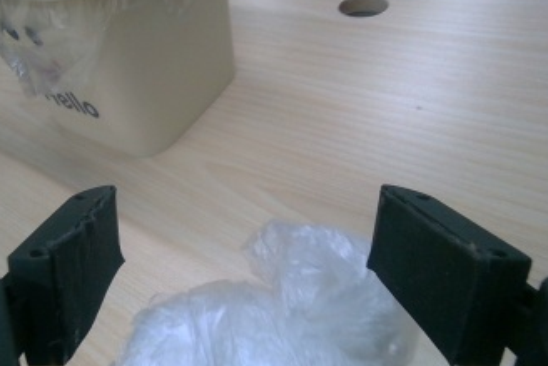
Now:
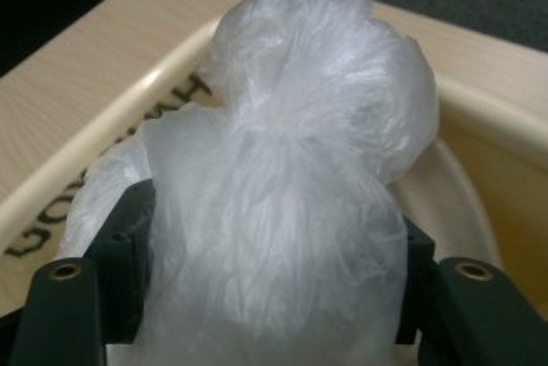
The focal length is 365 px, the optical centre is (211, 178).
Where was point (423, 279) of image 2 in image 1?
on the gripper
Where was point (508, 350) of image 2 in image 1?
on the gripper
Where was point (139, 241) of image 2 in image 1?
on the gripper
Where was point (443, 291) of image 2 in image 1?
on the gripper
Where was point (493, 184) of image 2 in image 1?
out of view
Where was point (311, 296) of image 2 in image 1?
out of view
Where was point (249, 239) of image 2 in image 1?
out of view
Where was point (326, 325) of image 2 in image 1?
out of view
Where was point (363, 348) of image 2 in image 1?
out of view
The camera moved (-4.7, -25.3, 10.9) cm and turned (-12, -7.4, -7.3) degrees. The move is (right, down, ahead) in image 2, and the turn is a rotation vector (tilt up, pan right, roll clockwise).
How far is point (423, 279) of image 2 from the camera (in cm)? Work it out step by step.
In image 1: it moves with the camera, so can't triangulate
Depth by eye: about 7.7 cm
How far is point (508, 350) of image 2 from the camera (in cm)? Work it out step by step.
In image 1: it moves with the camera, so can't triangulate
Depth by eye: about 5.1 cm
